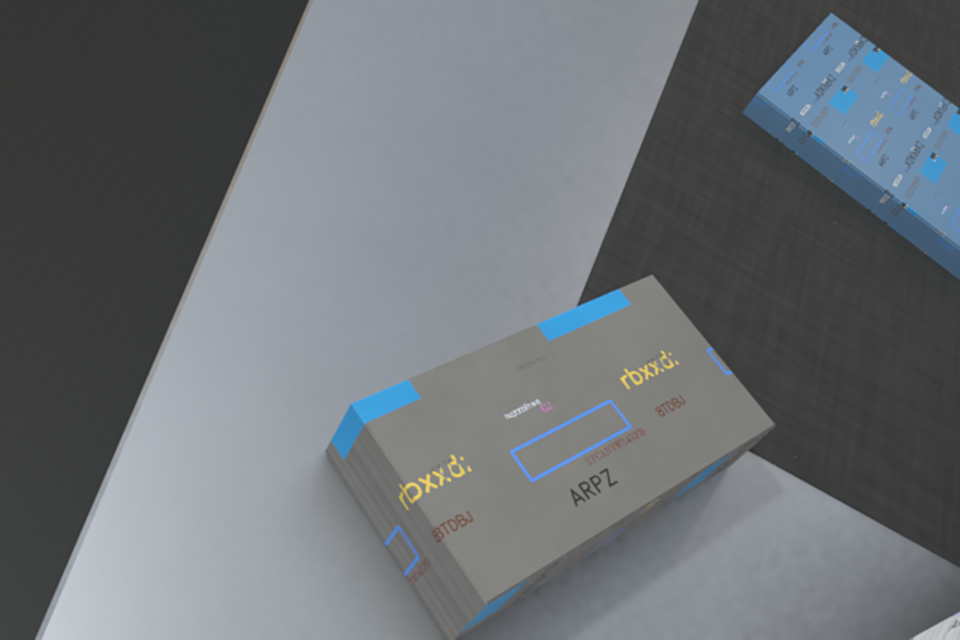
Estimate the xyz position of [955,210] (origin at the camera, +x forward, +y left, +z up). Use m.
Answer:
(0.666, -0.287, 0.066)

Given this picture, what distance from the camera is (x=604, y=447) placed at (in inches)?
16.89

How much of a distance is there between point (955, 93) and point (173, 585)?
658 mm

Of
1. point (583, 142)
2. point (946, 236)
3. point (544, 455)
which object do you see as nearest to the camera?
point (544, 455)

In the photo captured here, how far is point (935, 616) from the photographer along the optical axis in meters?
0.493

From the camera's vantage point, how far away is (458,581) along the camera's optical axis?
38.0 centimetres

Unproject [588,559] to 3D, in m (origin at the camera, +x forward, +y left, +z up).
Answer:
(0.442, -0.043, -0.096)

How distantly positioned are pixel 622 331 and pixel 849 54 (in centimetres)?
36.5

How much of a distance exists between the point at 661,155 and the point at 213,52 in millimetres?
1225

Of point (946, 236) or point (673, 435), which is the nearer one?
point (673, 435)

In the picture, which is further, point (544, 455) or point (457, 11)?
point (457, 11)

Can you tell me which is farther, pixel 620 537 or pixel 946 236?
pixel 946 236

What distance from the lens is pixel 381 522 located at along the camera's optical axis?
16.06 inches

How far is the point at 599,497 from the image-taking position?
16.30 inches

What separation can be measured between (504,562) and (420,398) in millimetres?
69

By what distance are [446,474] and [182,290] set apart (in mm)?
1084

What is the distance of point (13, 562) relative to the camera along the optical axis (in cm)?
113.7

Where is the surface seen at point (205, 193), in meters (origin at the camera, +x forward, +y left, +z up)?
(1.518, 0.377, 0.174)

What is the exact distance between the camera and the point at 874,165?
2.169ft

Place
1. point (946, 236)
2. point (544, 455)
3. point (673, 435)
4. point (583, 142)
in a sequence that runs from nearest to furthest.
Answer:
point (544, 455)
point (673, 435)
point (583, 142)
point (946, 236)

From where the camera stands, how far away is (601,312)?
472mm

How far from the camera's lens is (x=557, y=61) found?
0.632 metres

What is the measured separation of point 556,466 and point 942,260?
353 millimetres
